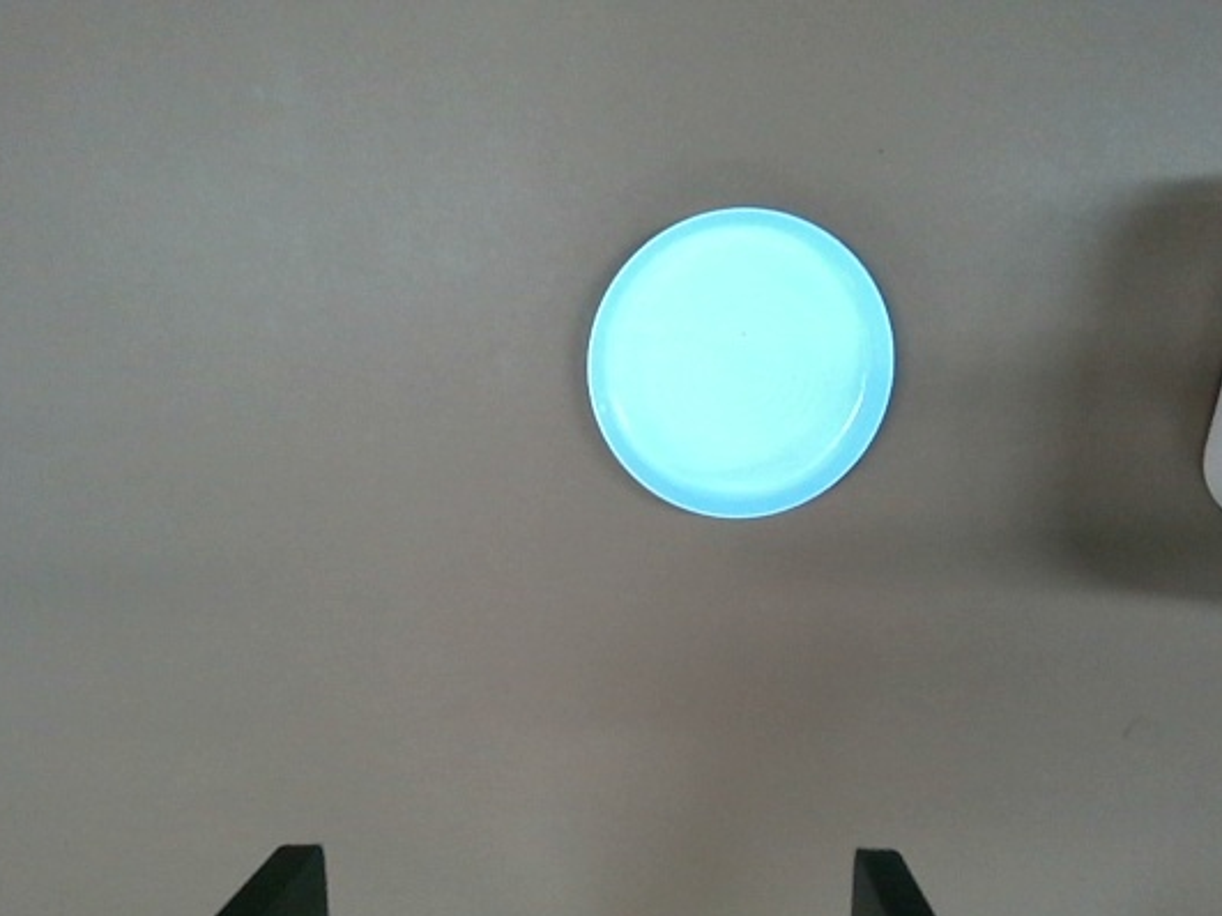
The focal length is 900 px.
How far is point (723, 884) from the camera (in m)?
0.672
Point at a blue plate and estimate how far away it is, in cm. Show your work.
Pixel: (742, 332)
Opposite edges: (742, 210), (742, 516)
Size in the image = 516 - 210 = 306 px
Actual size ~ 18.4 cm
Depth = focal length * actual size / size in the image = 900 * 18.4 / 306 = 54.1 cm
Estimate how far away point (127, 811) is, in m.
0.675
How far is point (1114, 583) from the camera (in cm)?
59.1
